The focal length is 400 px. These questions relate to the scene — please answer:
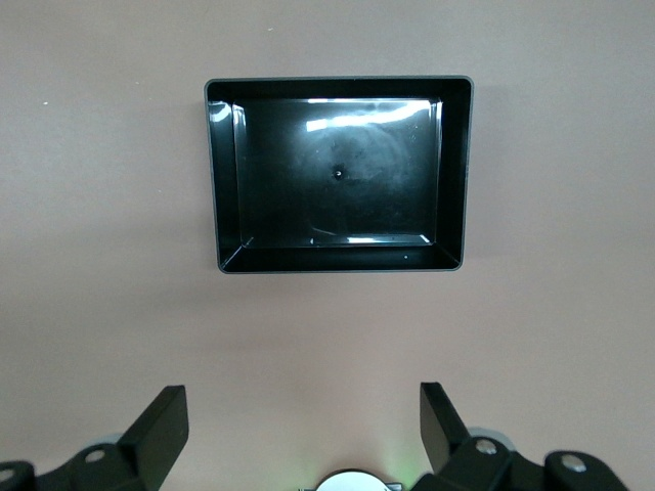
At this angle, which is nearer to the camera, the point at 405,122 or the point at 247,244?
the point at 405,122

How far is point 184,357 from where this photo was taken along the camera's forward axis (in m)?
0.66

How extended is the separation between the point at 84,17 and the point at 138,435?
640 mm

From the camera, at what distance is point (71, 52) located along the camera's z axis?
1.830ft

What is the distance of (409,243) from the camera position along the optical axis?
613mm

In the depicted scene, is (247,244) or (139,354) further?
(139,354)

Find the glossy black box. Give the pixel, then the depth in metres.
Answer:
[338, 173], 0.592 metres

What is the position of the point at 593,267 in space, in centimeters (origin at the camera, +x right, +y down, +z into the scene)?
(41.3, 3.2, 61.6)

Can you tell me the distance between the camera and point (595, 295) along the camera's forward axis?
62.6cm

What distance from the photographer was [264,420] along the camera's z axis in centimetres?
68.9

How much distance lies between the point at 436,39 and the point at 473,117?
119 mm

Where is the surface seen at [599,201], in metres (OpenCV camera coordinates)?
(0.406, -0.070, 0.592)

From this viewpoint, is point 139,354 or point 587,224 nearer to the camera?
point 587,224

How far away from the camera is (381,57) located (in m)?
0.55

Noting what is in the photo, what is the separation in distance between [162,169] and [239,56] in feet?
0.66

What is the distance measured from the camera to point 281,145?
0.58 metres

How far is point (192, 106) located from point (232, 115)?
61mm

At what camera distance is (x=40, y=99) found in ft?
1.88
